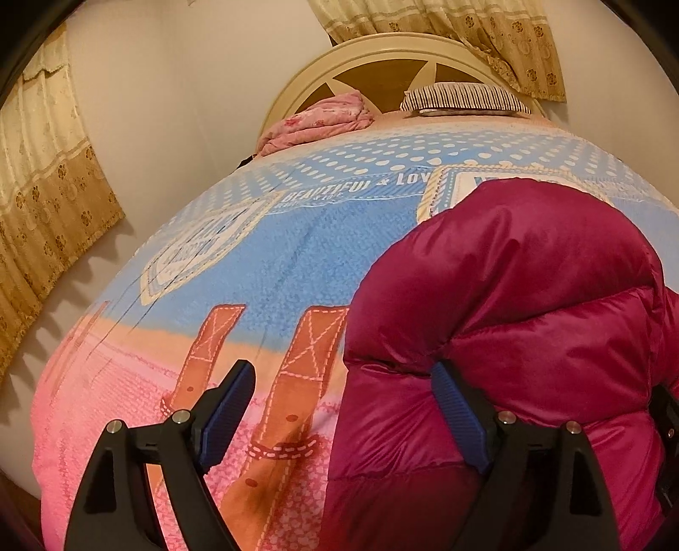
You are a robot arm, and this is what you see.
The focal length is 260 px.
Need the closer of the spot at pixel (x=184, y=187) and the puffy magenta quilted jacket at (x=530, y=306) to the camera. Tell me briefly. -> The puffy magenta quilted jacket at (x=530, y=306), it seems.
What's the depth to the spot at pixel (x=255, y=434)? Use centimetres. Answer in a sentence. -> I'd say 15.1 cm.
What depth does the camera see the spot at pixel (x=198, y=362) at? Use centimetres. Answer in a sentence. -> It's 21.4 cm away.
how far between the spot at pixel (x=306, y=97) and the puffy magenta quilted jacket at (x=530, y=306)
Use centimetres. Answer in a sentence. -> They're about 172.0 cm apart.
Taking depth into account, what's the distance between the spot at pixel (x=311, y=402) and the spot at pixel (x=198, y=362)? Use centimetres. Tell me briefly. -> Looks like 12.7 cm.
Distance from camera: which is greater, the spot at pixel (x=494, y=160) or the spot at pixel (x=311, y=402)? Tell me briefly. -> The spot at pixel (x=494, y=160).
